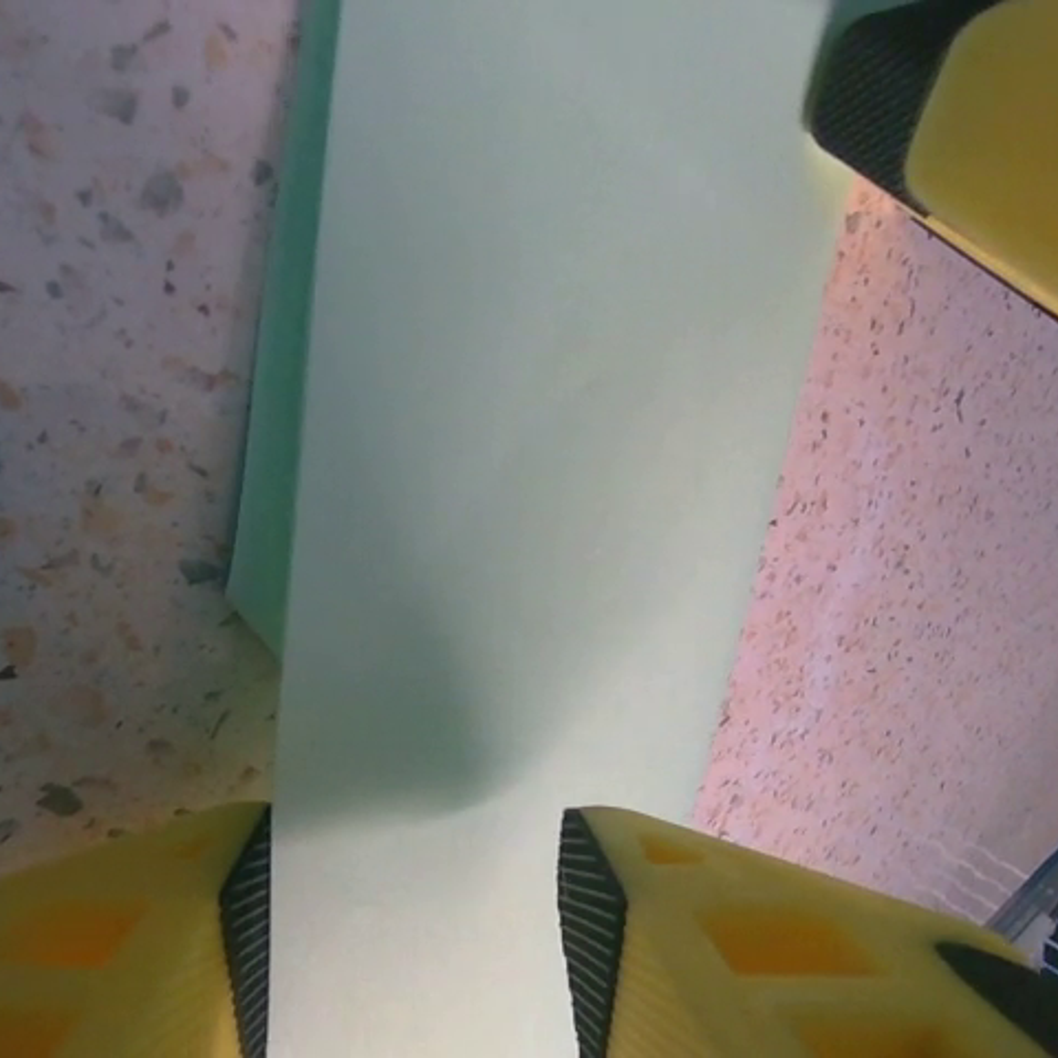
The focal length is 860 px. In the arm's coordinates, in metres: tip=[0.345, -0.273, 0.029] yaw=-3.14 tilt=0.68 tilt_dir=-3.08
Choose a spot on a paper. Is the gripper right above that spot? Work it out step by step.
Paper: at (545, 397)
Going straight down, the gripper lands at: (346, 770)
Error right in the picture: about 0.030 m
Error up in the picture: about 0.041 m
Picture right, in the arm's axes = (cos(yaw), sin(yaw)) = (cos(-3.14), sin(-3.14)) = (-1.000, -0.002)
Picture up, in the arm's axes = (-sin(yaw), cos(yaw)) = (0.002, -1.000)
Move = error right * picture right + error up * picture up = 0.030 * (-1.000, -0.002) + 0.041 * (0.002, -1.000) = (-0.030, -0.041) m
Goal = tip + move = (0.345, -0.273) + (-0.030, -0.041) = (0.315, -0.314) m
Distance to move = sqrt((-0.030)^2 + (-0.041)^2) = 0.051 m
Lined up (within 0.02 m)? 0.051 >= 0.02, so no
